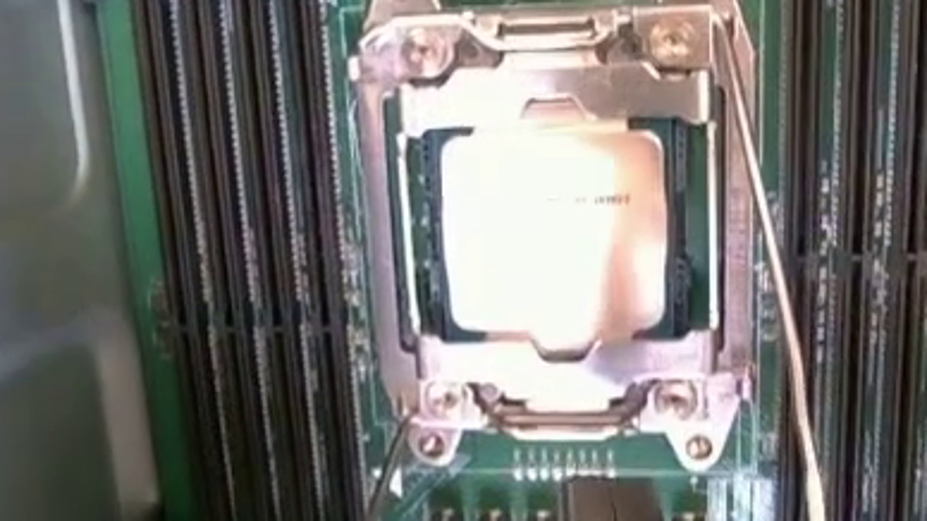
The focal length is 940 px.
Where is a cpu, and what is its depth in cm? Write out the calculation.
Pixel: (548, 230)
Endpoints: (555, 123), (555, 357)
Span in pixels = 357 - 123 = 234 px
Physical span ≈ 4.6 cm
Distance from the camera = focal length * physical span / span in pixels = 940 * 4.6 / 234 = 18.5 cm
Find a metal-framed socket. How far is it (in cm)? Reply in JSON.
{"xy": [553, 48], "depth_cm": 17.6}
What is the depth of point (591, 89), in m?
0.176
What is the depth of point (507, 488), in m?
0.204
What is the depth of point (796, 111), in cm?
17.6
